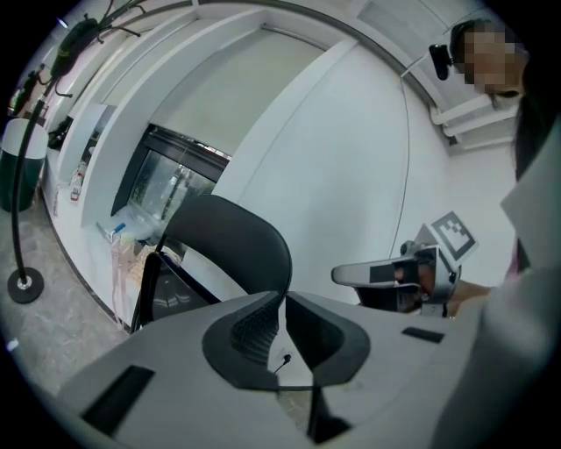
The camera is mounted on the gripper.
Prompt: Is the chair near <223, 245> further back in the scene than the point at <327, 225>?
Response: no

